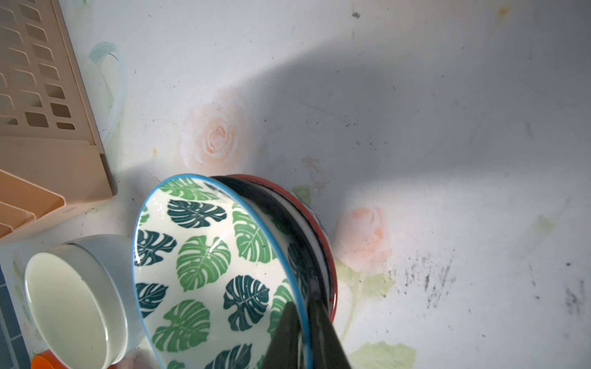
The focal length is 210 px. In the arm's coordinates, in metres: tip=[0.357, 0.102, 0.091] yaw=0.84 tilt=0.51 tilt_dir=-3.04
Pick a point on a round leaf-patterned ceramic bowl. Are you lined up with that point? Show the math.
Round leaf-patterned ceramic bowl: at (218, 277)
Going straight down, the gripper lands at: (337, 244)
Offset right in the picture ~ -0.075 m
Offset up in the picture ~ -0.015 m
Picture right, in the arm's axes = (cos(yaw), sin(yaw)) = (cos(0.84), sin(0.84)) = (0.667, 0.745)
Picture up, in the arm's axes = (-sin(yaw), cos(yaw)) = (-0.745, 0.667)
Move = offset right * picture right + offset up * picture up = -0.075 * (0.667, 0.745) + (-0.015) * (-0.745, 0.667) = (-0.039, -0.066) m
Goal = tip + move = (0.357, 0.102) + (-0.039, -0.066) = (0.318, 0.036) m
Distance to move = sqrt((-0.039)**2 + (-0.066)**2) = 0.077 m
Lined up (within 0.02 m)? 0.077 >= 0.02, so no
